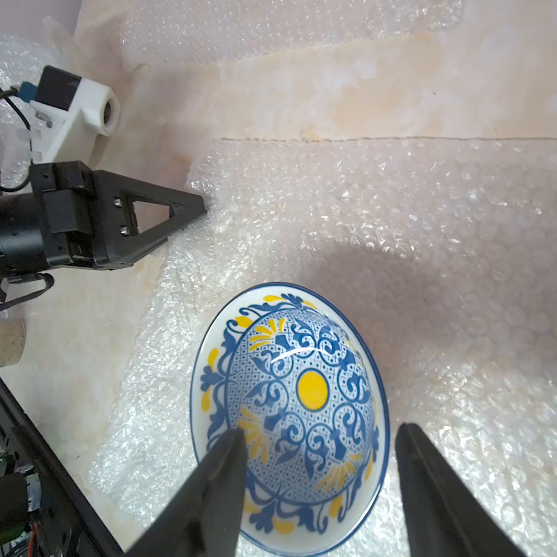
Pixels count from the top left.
**Imagine wiping the image blank with a sideways stroke beginning at the left border. Does the bubble wrap near x=550, y=281 vanish ahead of the centre point?
A) no B) yes**
A)

**Which way does the bubble wrap near x=550, y=281 travel if it's shoved outward, away from the photo's middle, right or left?
A) right B) left**
A)

